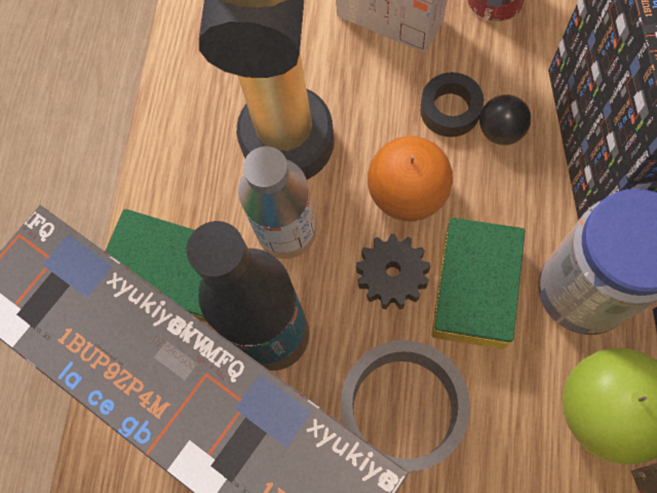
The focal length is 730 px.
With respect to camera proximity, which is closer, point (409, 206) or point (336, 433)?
point (336, 433)

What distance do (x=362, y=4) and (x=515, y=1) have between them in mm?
135

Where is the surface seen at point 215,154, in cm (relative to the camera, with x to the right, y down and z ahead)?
(-10.1, -8.2, 64.6)

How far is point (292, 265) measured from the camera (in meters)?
0.611

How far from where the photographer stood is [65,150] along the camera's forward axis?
4.366 ft

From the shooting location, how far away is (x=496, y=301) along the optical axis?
1.819ft

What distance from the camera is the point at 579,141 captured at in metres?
0.586

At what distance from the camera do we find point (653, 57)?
44.1cm

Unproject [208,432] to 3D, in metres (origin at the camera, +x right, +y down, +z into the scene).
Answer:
(-0.047, 0.074, 0.287)

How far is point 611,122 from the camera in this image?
0.514 m

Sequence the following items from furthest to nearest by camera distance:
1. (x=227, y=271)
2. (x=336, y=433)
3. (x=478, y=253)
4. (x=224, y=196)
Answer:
(x=224, y=196) > (x=478, y=253) > (x=227, y=271) > (x=336, y=433)

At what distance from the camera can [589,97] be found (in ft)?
1.812

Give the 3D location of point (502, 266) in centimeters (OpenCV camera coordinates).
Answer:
(13.4, 1.5, 56.3)

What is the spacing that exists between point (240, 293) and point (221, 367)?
116 mm

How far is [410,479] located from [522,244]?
0.199 metres

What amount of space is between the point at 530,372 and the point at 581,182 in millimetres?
159

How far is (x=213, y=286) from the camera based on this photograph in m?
0.394

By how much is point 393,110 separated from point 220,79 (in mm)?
162

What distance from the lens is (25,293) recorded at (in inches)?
12.18

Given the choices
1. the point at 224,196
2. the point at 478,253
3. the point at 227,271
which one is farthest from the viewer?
the point at 224,196

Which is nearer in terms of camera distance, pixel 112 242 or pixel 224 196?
pixel 112 242

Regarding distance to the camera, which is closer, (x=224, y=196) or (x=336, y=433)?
(x=336, y=433)

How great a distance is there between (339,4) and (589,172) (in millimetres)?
270
